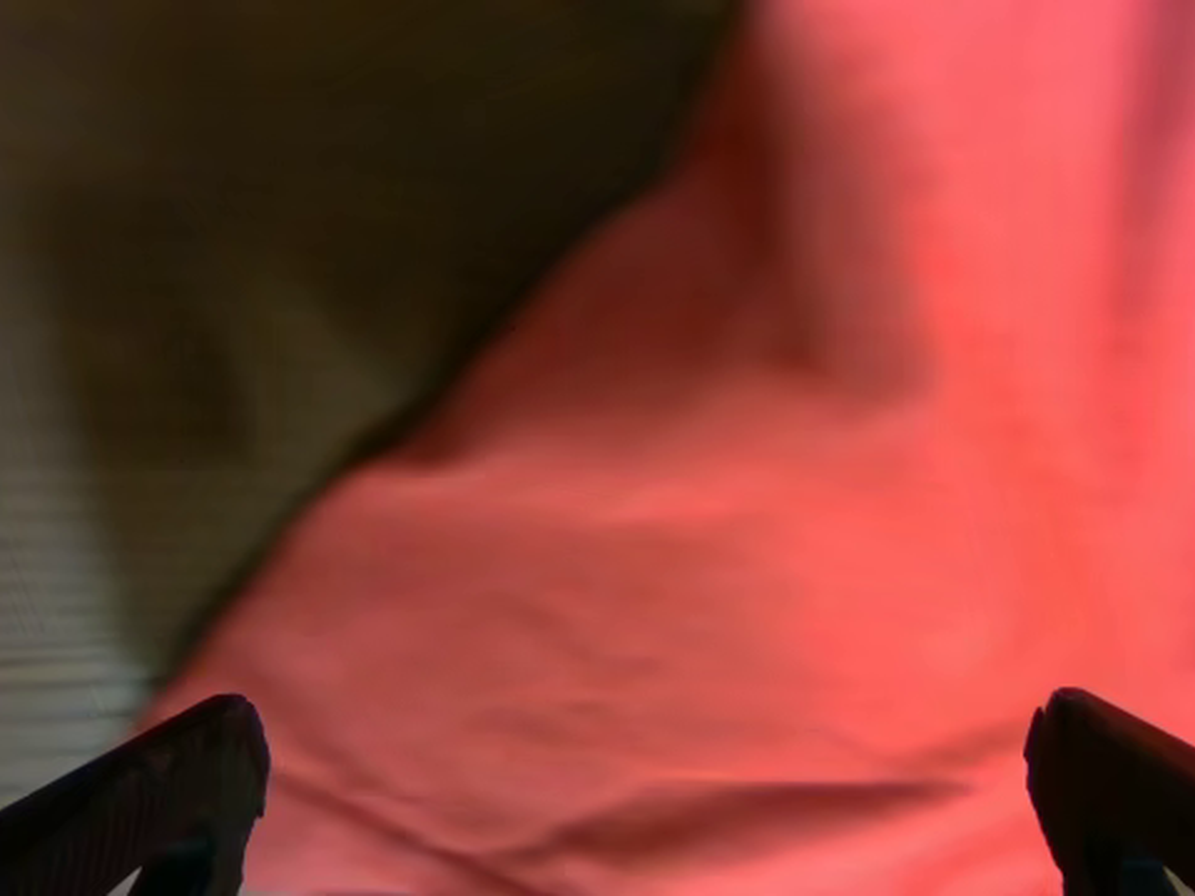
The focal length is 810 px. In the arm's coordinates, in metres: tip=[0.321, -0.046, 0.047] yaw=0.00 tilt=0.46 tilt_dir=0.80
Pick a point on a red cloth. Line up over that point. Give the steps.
Red cloth: at (885, 461)
Going straight down, the gripper lands at: (546, 594)
Error right in the image ≈ 0.069 m
Error up in the image ≈ 0.022 m
Image right, in the arm's axes = (cos(yaw), sin(yaw)) = (cos(0.00), sin(0.00)) = (1.000, 0.000)
Image up, in the arm's axes = (-sin(yaw), cos(yaw)) = (0.000, 1.000)
Move = error right * image right + error up * image up = 0.069 * (1.000, 0.000) + 0.022 * (0.000, 1.000) = (0.069, 0.022) m
New position = tip + move = (0.321, -0.046) + (0.069, 0.022) = (0.390, -0.024) m
Length of the move = sqrt(0.069^2 + 0.022^2) = 0.072 m
Lined up to begin with (within 0.02 m)? 0.072 >= 0.02, so no
